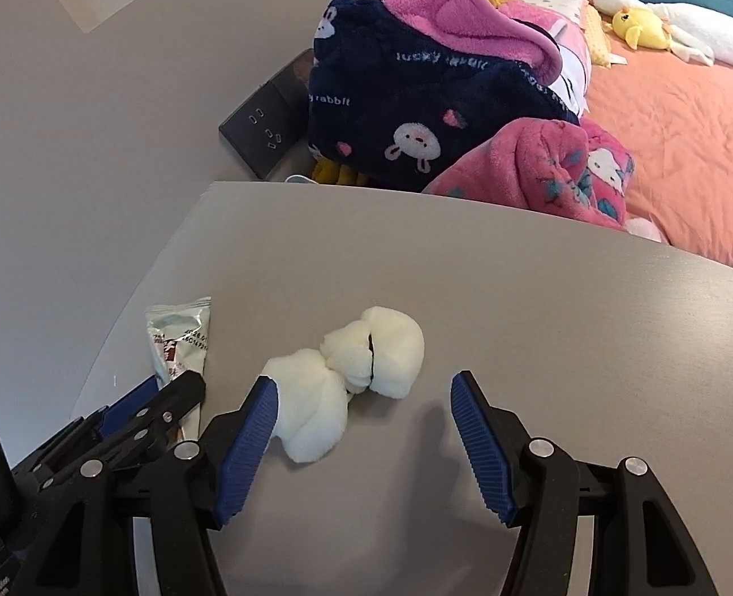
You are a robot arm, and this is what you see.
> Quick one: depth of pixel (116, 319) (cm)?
~28 cm
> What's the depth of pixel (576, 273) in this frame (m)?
~0.13 m
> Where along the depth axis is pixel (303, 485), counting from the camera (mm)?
~135 mm
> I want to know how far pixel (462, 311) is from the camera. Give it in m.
~0.15 m
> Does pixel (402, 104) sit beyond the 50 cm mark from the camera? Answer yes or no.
No
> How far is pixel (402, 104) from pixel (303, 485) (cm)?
~30 cm
